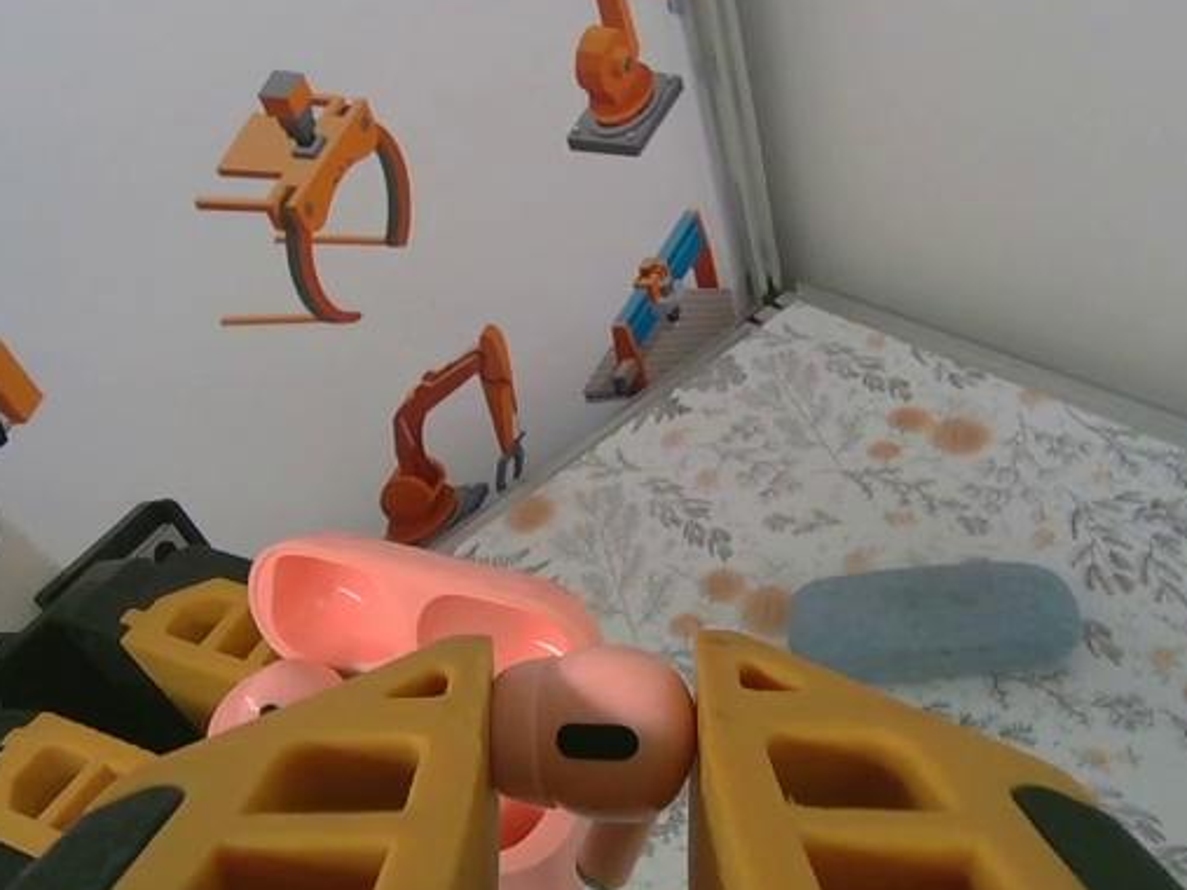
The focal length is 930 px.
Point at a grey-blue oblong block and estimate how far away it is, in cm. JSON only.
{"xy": [937, 621], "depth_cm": 51.8}
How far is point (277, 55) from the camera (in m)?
0.604
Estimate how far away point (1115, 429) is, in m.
0.643
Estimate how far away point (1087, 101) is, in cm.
61.1
